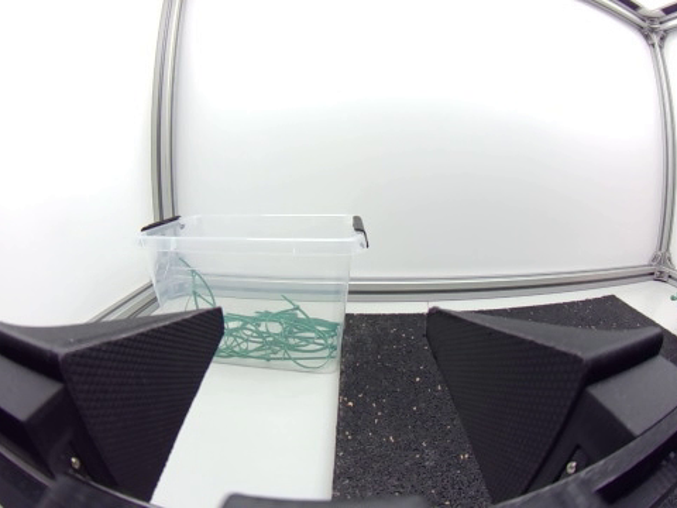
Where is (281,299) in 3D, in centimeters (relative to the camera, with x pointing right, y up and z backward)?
(-6.4, -5.2, -35.4)

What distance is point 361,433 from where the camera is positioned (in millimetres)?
268

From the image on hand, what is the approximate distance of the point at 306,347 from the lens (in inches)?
14.74

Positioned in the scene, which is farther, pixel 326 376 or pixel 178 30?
pixel 178 30

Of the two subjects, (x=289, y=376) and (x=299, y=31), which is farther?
(x=299, y=31)

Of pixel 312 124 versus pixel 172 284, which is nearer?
pixel 172 284

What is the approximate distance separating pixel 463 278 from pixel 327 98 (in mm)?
451

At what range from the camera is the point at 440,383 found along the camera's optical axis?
0.338 meters

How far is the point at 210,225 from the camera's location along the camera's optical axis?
0.503 metres

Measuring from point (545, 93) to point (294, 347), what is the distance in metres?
0.712

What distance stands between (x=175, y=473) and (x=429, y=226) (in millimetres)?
584

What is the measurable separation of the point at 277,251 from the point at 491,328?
0.888ft

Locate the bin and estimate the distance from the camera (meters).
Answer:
(253,247), 0.322 meters

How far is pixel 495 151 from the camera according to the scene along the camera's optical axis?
579mm

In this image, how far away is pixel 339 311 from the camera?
355mm

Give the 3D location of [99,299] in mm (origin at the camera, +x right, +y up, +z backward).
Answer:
(-387, -83, -412)

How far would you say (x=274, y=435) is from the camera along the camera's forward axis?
0.275 metres

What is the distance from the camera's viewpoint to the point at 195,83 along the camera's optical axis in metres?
0.558
